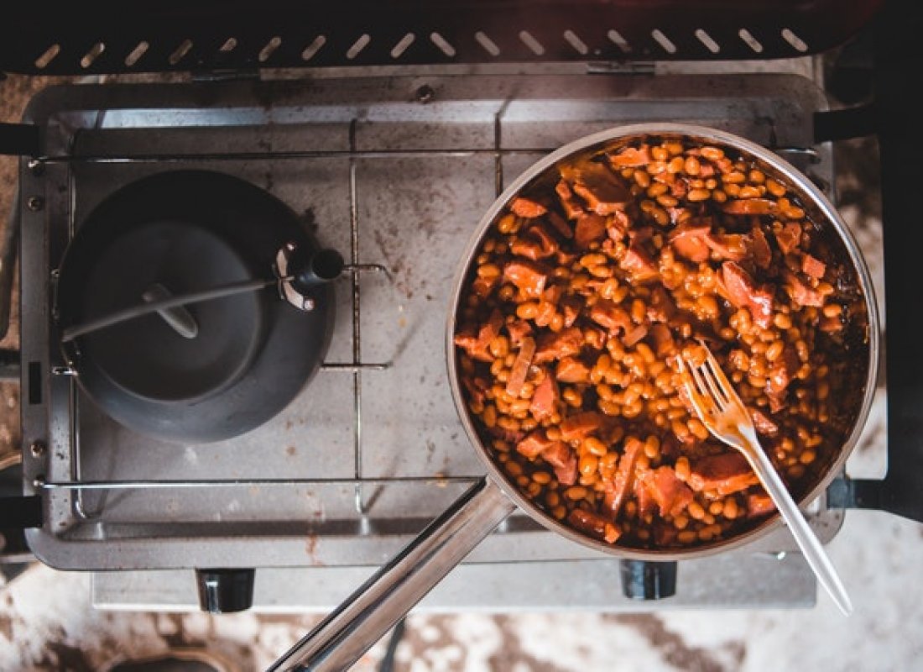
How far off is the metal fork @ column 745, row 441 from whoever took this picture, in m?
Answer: about 0.653 meters
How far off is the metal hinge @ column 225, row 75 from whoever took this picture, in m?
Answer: about 0.762 meters
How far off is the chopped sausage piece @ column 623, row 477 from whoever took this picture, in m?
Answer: about 0.680 meters
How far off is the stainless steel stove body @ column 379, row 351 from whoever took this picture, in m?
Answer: about 0.765 meters
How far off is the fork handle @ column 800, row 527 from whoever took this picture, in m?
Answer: about 0.632 meters
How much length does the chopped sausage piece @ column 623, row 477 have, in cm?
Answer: about 4.3 centimeters
